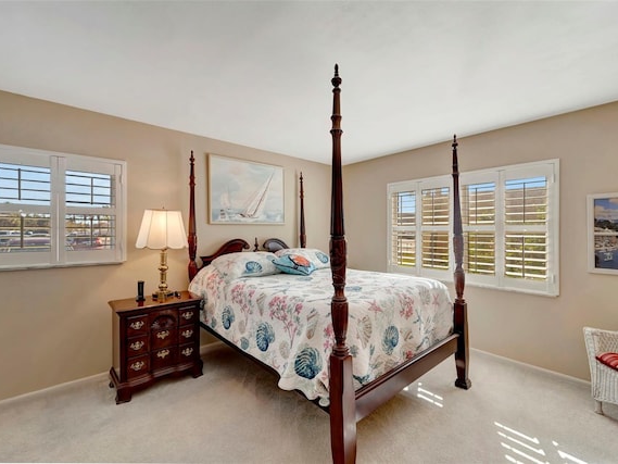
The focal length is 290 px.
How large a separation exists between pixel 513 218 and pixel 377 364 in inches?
87.0

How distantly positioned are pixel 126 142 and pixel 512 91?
3.46m

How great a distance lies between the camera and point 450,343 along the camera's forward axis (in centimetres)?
233

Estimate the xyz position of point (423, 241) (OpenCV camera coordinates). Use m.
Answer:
(1.50, 0.13, 3.70)

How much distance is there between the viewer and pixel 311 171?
4.43 m

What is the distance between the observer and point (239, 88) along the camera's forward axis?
2264 mm

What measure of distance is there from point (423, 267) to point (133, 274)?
3.31m

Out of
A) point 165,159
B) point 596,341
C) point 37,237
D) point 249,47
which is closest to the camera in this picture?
point 249,47

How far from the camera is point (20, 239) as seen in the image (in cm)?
245

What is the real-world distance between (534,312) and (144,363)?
3604 mm

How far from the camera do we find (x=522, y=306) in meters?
2.80

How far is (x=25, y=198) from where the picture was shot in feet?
8.11

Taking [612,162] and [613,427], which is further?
[612,162]

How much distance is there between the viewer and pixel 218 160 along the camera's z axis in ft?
11.4

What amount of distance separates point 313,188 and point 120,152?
2456 millimetres

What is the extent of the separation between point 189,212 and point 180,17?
2.03 m

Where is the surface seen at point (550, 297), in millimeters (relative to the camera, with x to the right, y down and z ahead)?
(2298, 620, 2621)

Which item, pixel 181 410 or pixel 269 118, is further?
pixel 269 118

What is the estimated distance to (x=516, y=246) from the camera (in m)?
2.85

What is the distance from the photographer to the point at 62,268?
263 cm

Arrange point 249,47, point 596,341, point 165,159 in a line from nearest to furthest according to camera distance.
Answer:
1. point 249,47
2. point 596,341
3. point 165,159

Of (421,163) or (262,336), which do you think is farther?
(421,163)

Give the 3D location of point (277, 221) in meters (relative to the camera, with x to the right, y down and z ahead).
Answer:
(-0.42, -0.15, 3.97)
